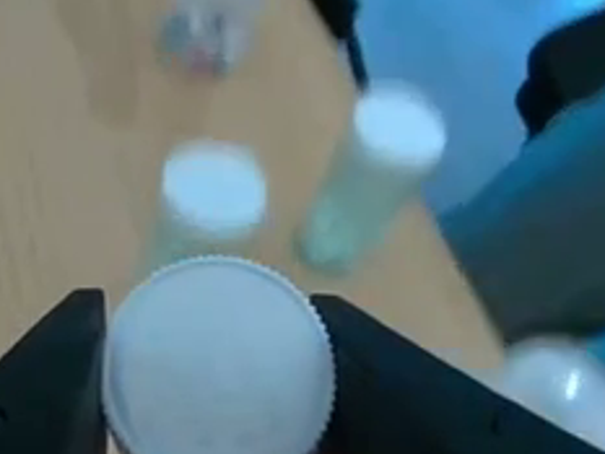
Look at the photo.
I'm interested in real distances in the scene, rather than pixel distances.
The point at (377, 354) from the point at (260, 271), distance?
1.7 cm

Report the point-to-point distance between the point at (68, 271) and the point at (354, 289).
9.1 cm

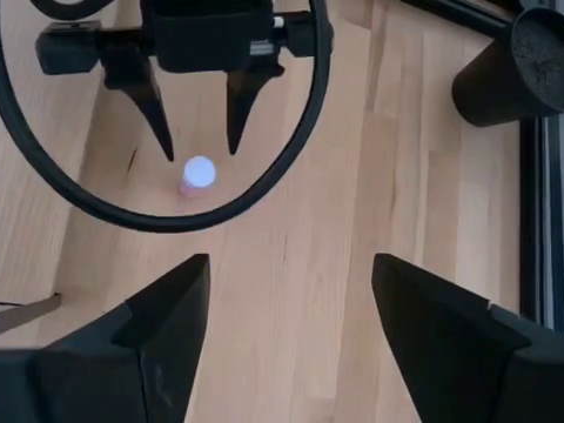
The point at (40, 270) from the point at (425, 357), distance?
28.1 cm

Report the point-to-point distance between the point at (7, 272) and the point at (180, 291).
25.3 cm

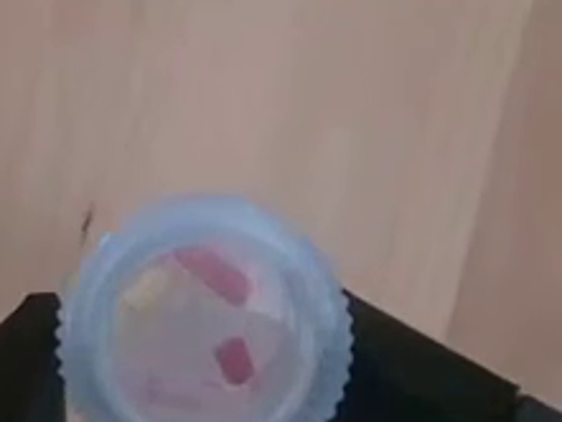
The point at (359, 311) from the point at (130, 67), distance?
8.3 cm

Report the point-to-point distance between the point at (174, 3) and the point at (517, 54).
7.3 cm

